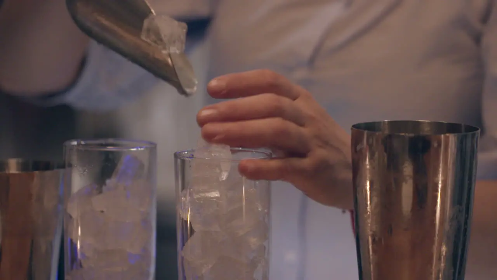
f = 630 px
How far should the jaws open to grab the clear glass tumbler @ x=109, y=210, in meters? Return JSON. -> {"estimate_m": 0.074}
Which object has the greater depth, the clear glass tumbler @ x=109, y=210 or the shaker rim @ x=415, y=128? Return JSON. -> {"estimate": "clear glass tumbler"}
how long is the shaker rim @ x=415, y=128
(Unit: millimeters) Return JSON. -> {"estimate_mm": 88}
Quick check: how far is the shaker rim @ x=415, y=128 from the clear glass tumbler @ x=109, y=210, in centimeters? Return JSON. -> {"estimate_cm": 24.6}
